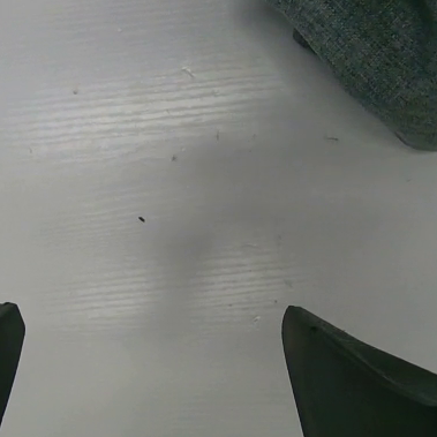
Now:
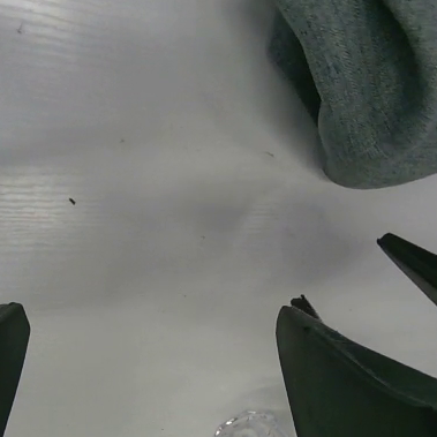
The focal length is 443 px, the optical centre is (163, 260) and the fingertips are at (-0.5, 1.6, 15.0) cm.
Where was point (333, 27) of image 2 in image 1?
out of view
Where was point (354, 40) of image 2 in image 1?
out of view
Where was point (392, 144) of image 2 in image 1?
[427, 78]
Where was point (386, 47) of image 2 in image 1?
out of view
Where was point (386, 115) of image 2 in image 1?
[412, 50]
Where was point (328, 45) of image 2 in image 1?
[301, 4]
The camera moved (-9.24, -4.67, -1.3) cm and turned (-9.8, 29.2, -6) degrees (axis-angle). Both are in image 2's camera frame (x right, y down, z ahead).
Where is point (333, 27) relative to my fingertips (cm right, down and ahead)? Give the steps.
Same point in image 1: out of view, so can't triangulate
Depth by eye ~ 18.4 cm
Right of the camera ~ 7.2 cm
Down from the camera ~ -9.8 cm
Offset = (right, down, depth) - fingertips = (7.2, -9.8, 18.4) - (-0.5, 1.6, 15.0) = (7.7, -11.4, 3.4) cm
If I closed now, would that point be between the fingertips? no
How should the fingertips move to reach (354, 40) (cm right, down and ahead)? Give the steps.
Same point in image 1: out of view, so can't triangulate
Depth by eye ~ 19.0 cm
Right of the camera = (x - centre x) * depth / focal length = (354 - 163) * 19.0 / 443 = 8.2 cm
Down from the camera = (y - centre y) * depth / focal length = (40 - 260) * 19.0 / 443 = -9.4 cm
Offset = (right, down, depth) - fingertips = (8.2, -9.4, 19.0) - (-0.5, 1.6, 15.0) = (8.7, -11.0, 4.0) cm
If I closed now, would that point be between the fingertips? no
